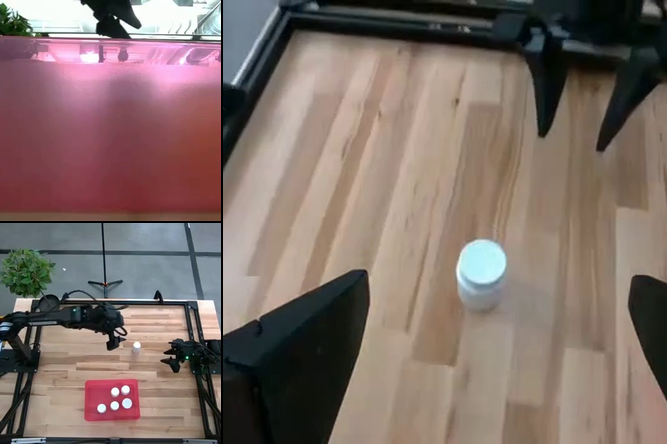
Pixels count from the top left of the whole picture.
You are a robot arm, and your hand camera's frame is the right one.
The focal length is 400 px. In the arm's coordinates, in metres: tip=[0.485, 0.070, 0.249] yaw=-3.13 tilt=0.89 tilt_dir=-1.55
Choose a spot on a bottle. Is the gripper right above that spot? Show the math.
Bottle: pixel (482, 271)
Where the gripper would land: (488, 407)
Offset right in the image ~ -0.004 m
Offset up in the image ~ 0.083 m
Image right, in the arm's axes = (cos(yaw), sin(yaw)) = (cos(-3.13), sin(-3.13)) = (-1.000, -0.012)
Image up, in the arm's axes = (-sin(yaw), cos(yaw)) = (0.012, -1.000)
Move = offset right * image right + offset up * image up = -0.004 * (-1.000, -0.012) + 0.083 * (0.012, -1.000) = (0.005, -0.083) m
New position = tip + move = (0.485, 0.070) + (0.005, -0.083) = (0.490, -0.013) m
Length of the move = sqrt(0.005**2 + (-0.083)**2) = 0.083 m
Lined up (within 0.02 m)? 0.083 >= 0.02, so no
